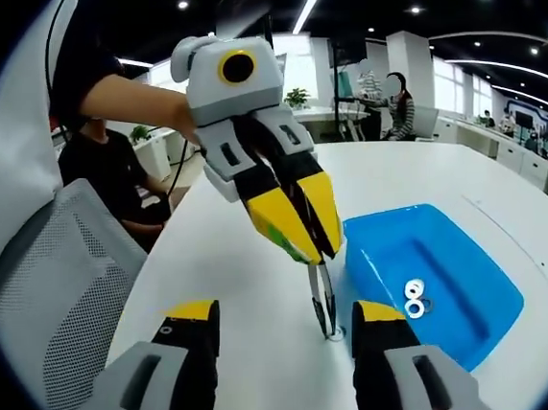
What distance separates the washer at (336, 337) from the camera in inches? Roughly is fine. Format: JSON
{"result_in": 5}
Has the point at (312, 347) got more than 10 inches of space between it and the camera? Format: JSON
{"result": false}
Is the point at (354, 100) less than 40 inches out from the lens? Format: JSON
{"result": false}
